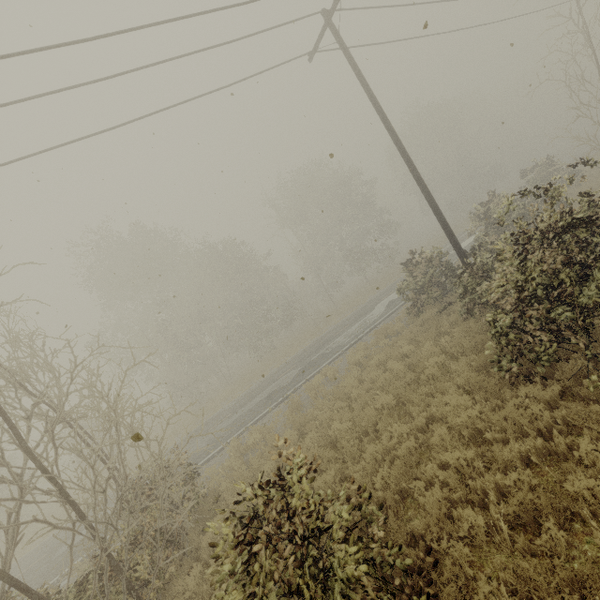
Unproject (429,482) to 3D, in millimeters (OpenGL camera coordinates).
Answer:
(2565, -3602, -5926)

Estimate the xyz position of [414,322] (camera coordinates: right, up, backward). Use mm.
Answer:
(5428, -1086, -14180)

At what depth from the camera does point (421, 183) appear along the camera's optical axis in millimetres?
10844

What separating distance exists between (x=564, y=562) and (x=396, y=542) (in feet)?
8.25

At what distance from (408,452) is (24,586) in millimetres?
7617

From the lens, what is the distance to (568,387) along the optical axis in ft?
20.7

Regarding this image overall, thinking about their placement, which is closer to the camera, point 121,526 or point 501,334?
point 501,334

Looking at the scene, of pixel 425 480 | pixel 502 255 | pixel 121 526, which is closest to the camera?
pixel 425 480

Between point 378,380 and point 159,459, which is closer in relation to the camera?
point 159,459

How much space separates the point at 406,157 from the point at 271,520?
11.4 meters

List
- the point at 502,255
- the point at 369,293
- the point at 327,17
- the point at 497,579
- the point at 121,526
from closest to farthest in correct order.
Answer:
the point at 497,579 < the point at 502,255 < the point at 121,526 < the point at 327,17 < the point at 369,293

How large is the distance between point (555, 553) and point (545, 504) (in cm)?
58

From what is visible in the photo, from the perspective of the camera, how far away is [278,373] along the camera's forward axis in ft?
67.0

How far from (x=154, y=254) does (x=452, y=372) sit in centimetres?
2754

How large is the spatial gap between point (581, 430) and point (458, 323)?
247 inches

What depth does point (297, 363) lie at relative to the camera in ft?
65.5

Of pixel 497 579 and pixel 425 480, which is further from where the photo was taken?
pixel 425 480

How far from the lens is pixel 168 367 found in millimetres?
24547

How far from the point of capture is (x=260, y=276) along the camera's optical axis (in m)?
32.1

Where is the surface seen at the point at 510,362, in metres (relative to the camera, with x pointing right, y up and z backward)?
(4.65, -1.38, -6.63)
